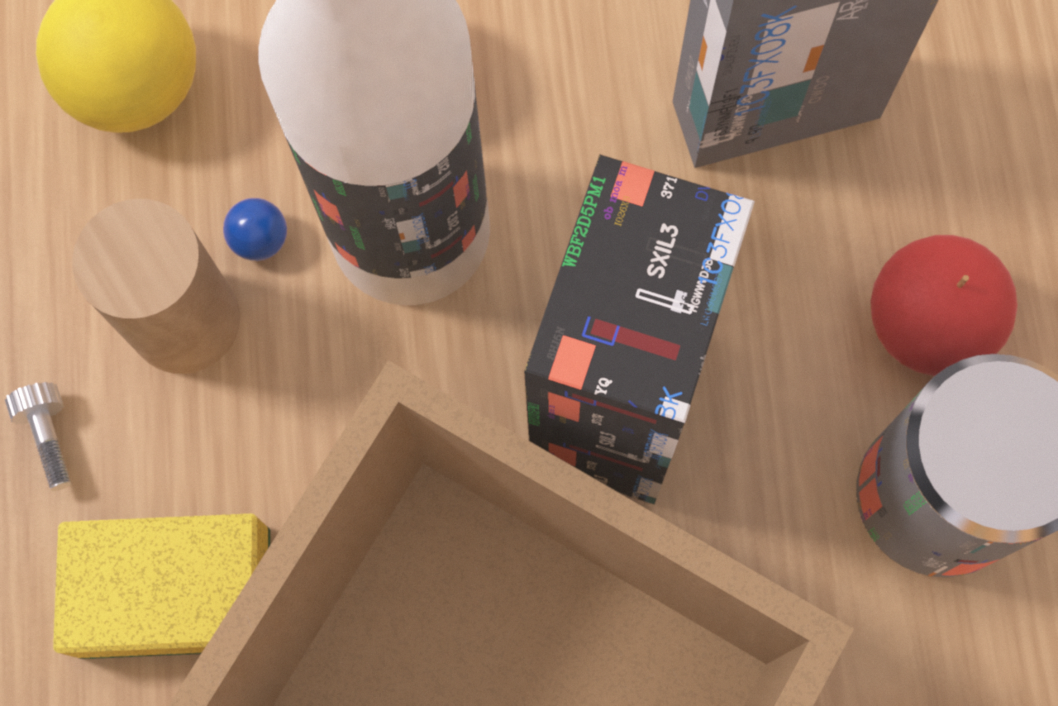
Q1. I want to know how far the sponge located at 150,582 is from the box located at 631,323.
a: 25 centimetres b: 12 centimetres
A1. a

Q2. i need the depth for the ball located at 116,60
a: 97 centimetres b: 69 centimetres
A2. b

Q3. distance camera the box located at 631,323
a: 55 centimetres b: 82 centimetres
A3. a

